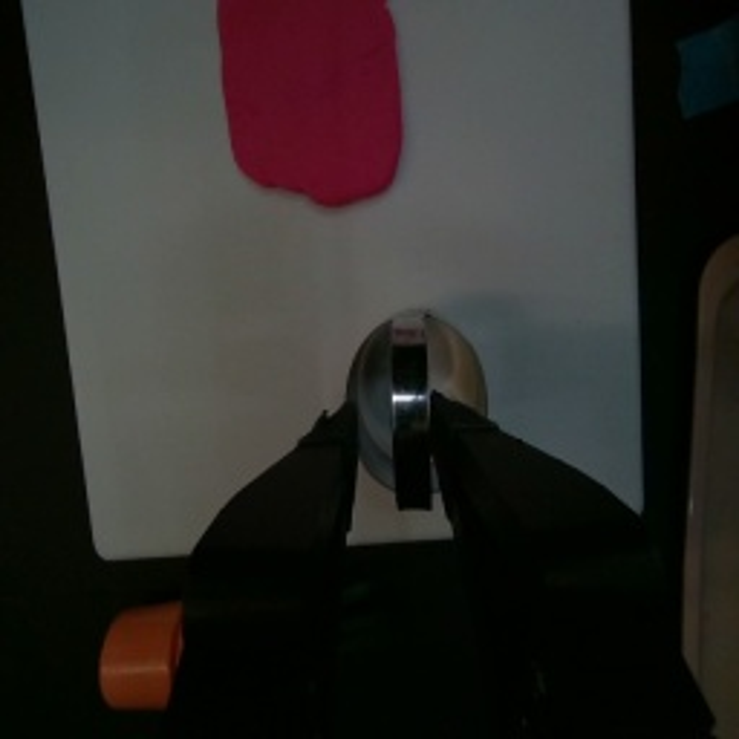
Point to the dough. -> (310,102)
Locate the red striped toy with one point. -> I don't see the red striped toy anywhere in the frame.
Roughly how far is the spot at (102,209) from the spot at (596,281) in the actual scene? Tell me briefly. -> About 22.4 cm.
